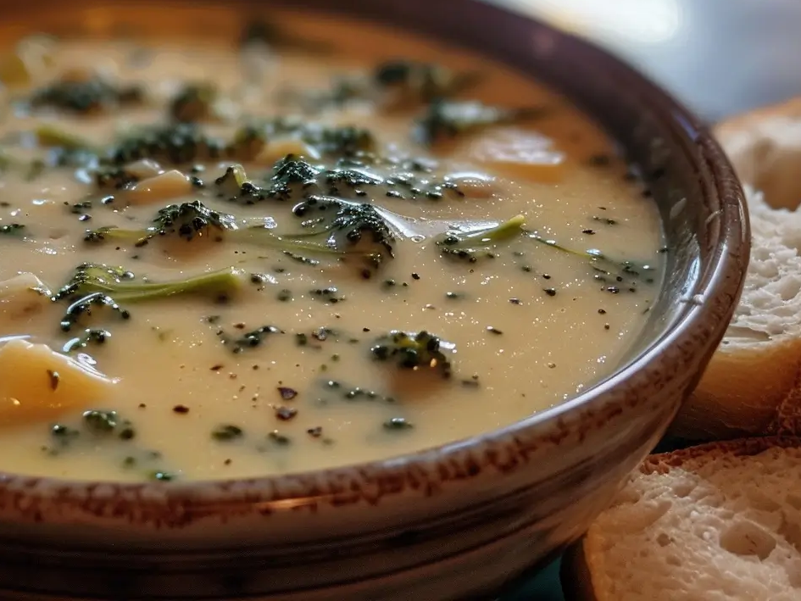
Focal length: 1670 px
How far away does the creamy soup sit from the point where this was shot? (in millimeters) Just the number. 240
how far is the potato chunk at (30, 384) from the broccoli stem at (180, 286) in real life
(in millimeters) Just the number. 29
